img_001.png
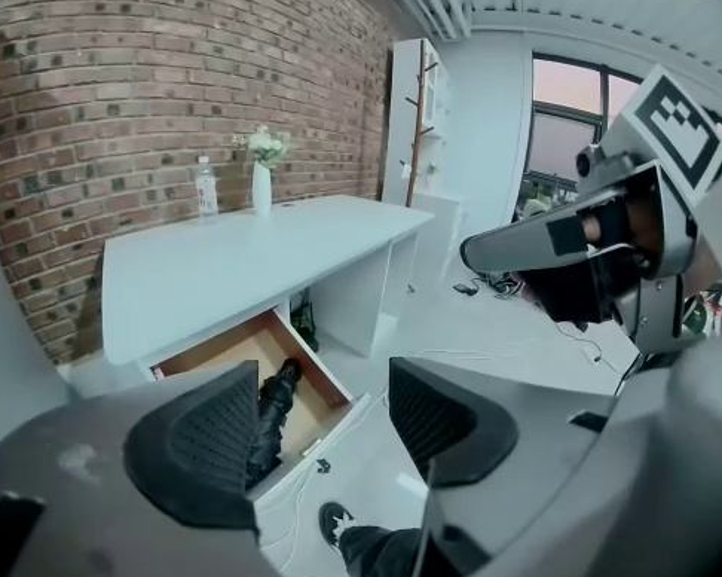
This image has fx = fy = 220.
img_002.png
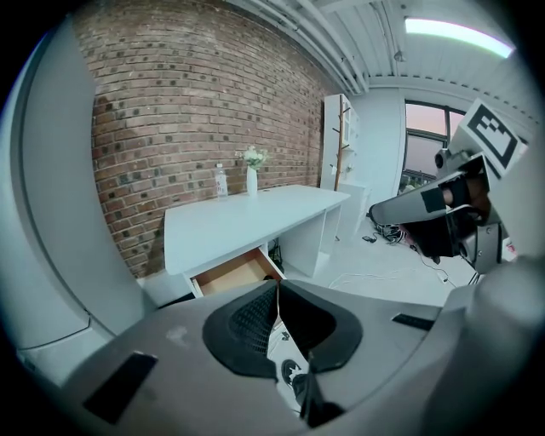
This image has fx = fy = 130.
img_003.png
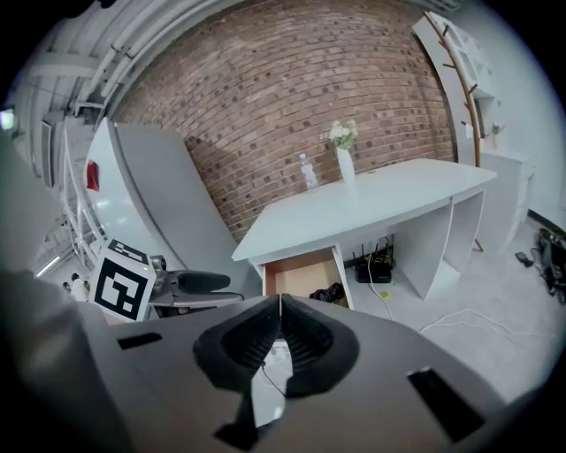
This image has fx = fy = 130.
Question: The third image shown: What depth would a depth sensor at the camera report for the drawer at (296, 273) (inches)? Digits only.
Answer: 21.8

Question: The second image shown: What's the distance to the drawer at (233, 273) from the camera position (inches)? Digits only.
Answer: 20.0

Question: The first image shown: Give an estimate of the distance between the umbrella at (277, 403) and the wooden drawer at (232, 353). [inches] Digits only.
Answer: 6.6

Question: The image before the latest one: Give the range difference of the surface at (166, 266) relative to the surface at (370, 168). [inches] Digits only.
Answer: -71.4

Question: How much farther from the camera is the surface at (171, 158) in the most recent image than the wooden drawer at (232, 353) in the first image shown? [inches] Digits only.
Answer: 3.5

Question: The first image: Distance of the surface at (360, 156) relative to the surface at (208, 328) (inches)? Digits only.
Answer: 57.2

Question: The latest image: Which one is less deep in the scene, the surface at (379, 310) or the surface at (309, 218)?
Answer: surface at (309, 218)

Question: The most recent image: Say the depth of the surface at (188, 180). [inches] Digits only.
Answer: 26.9

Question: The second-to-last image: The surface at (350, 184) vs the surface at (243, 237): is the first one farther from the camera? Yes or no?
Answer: Yes.

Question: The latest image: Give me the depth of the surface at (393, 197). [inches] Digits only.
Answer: 14.1

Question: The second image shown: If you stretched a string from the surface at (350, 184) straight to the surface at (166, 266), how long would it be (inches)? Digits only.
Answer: 67.3

